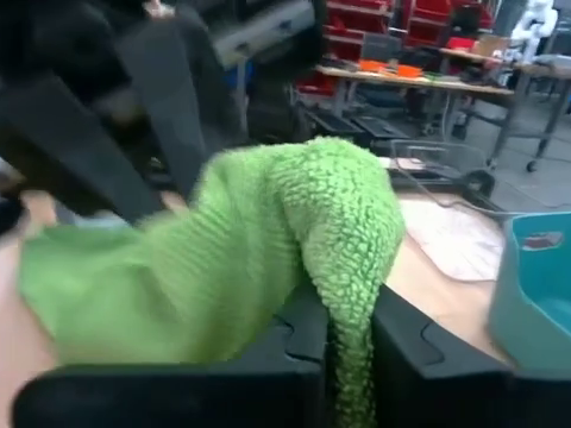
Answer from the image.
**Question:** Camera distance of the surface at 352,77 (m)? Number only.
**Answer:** 2.845

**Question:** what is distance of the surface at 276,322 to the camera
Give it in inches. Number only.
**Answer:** 2.8

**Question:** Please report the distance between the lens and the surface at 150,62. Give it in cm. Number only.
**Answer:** 12.2

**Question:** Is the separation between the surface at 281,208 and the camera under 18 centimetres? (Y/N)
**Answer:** Y.

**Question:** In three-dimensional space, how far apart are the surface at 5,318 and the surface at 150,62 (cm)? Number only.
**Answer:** 33.5

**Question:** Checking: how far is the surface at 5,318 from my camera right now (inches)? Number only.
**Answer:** 13.7

